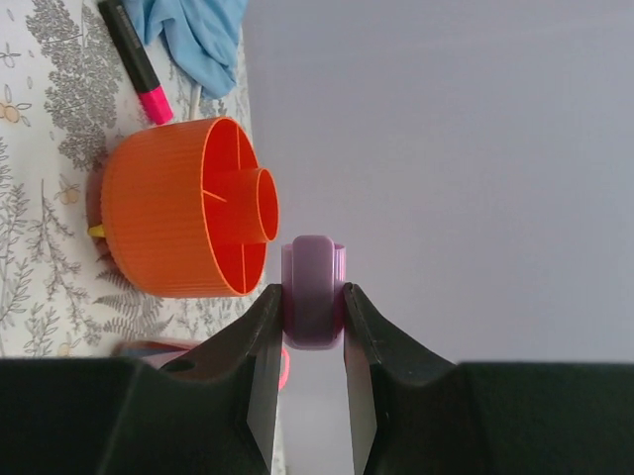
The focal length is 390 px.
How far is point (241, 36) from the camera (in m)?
0.667
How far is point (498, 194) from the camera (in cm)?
65.6
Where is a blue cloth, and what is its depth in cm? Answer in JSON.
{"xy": [201, 29], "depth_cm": 44.1}
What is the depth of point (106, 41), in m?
0.316
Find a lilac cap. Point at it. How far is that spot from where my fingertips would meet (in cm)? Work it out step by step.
Where the fingertips would meet: pixel (313, 291), depth ≈ 14.9 cm
Lilac cap: pixel (313, 261), depth ≈ 13.8 cm
Ahead = object depth − fingertip depth = 13.8 − 14.9 = -1.1 cm
Right of the fingertips ≈ 0.0 cm
Down from the fingertips ≈ -1.2 cm
Straight-line distance = √(ahead² + right² + down²) = √((-1.1)² + 0.0² + (-1.2)²) = 1.6 cm
